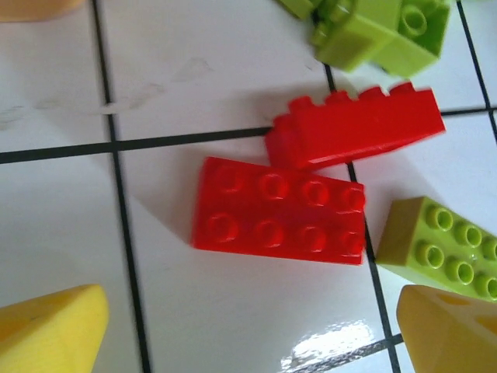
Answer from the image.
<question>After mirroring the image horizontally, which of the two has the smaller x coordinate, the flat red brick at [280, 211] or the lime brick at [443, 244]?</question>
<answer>The lime brick</answer>
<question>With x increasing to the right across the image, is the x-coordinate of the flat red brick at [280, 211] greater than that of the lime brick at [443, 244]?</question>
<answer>No</answer>
